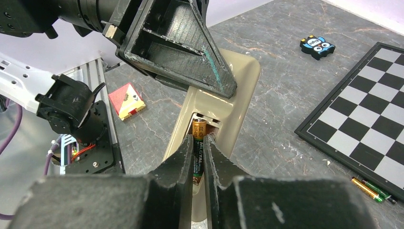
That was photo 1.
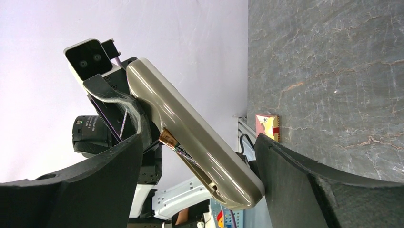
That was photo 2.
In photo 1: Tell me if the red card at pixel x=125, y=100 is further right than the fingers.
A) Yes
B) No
B
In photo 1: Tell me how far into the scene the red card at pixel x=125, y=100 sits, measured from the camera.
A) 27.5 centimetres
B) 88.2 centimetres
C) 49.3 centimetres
C
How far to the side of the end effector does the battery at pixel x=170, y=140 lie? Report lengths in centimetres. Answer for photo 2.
Left: 2.0 centimetres.
